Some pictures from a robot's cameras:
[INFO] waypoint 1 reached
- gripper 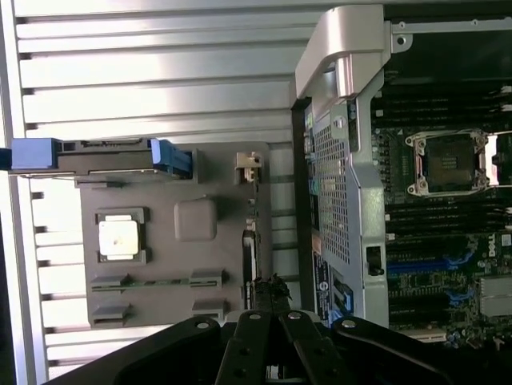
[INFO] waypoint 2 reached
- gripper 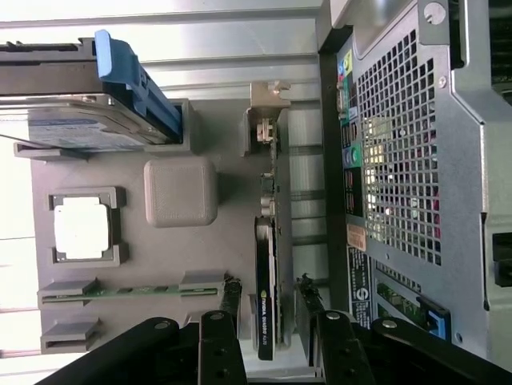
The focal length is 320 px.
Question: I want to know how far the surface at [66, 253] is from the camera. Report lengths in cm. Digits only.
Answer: 25.1

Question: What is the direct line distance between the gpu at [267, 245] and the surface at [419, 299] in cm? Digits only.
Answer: 8.8

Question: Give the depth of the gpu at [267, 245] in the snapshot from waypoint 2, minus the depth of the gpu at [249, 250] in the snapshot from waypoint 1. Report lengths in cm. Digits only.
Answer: -9.7

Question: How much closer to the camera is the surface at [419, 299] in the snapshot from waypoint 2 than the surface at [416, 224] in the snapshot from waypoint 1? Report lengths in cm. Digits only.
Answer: 20.7

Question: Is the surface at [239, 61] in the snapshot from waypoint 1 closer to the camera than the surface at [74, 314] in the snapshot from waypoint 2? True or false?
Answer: False.

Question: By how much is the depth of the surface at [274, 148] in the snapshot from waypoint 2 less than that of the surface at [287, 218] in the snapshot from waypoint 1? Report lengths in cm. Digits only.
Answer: 18.2

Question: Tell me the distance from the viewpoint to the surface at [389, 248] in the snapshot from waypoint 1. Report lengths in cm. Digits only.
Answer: 36.0

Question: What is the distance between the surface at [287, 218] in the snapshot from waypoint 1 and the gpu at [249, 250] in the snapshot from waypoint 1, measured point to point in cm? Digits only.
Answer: 9.4

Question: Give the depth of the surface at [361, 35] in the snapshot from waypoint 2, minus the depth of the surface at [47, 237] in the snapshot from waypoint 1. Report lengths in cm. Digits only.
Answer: -14.9

